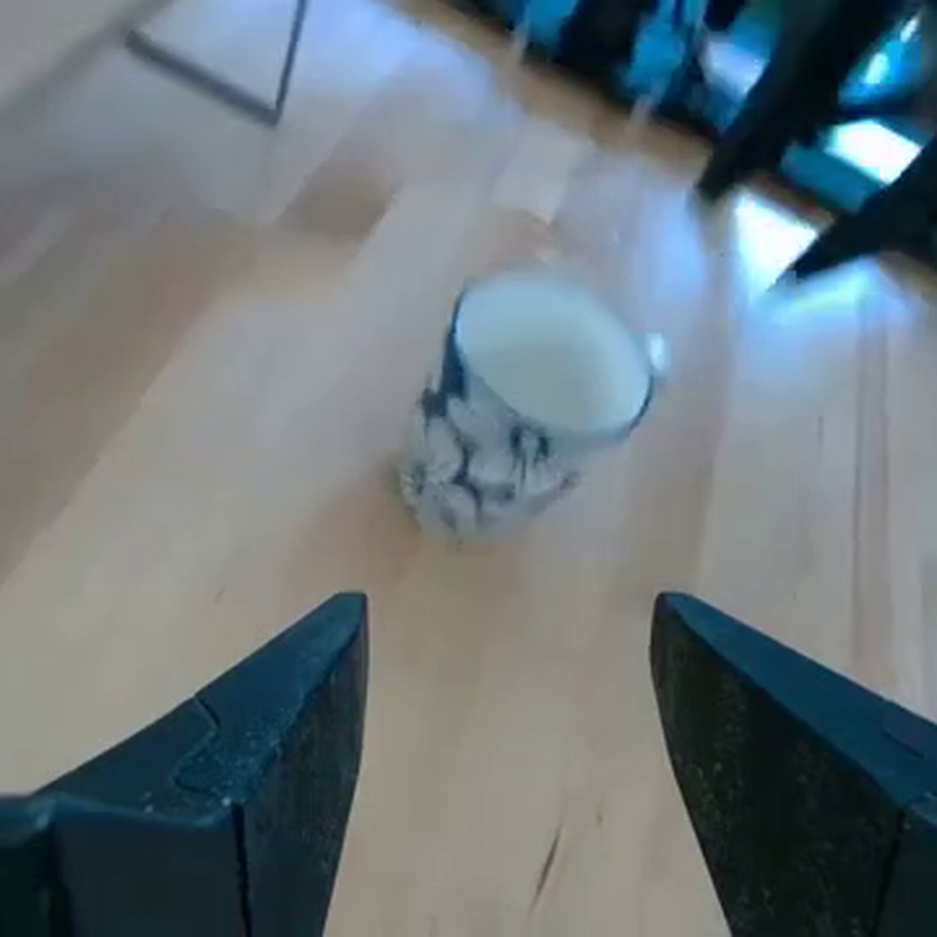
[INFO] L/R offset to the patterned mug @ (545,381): 3.5 cm to the right.
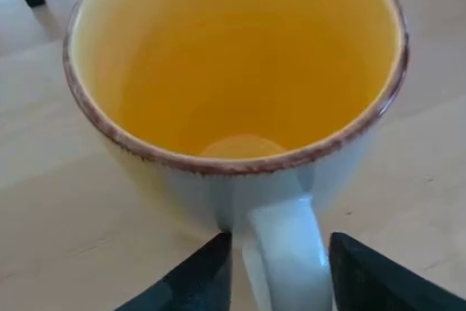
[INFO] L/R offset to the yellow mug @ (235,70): 1.4 cm to the left.
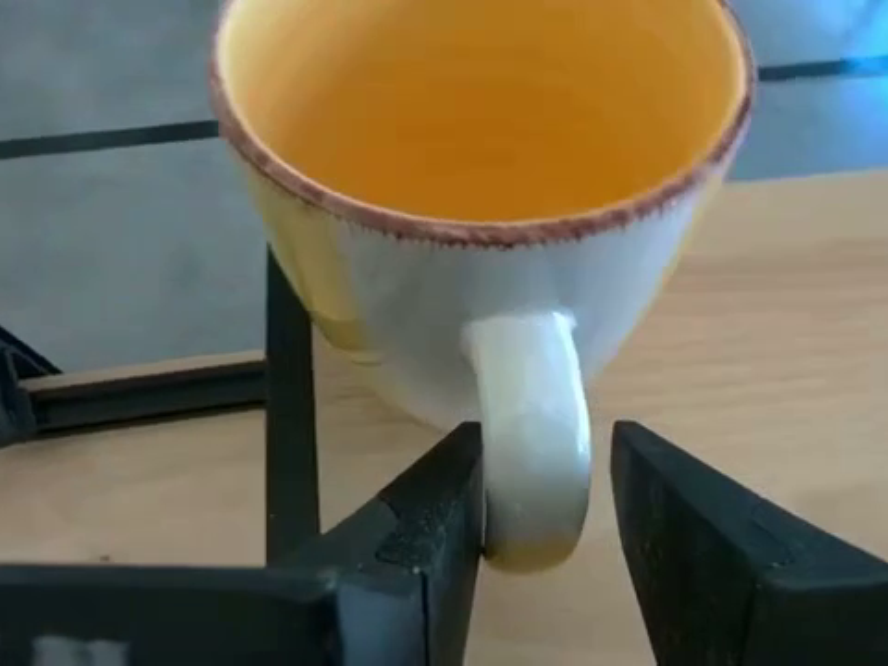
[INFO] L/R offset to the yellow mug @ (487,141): 1.1 cm to the left.
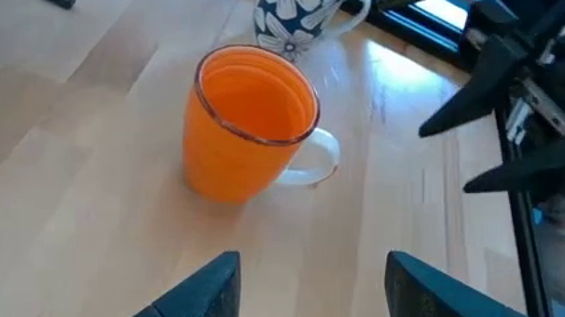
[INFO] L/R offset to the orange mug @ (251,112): 2.7 cm to the left.
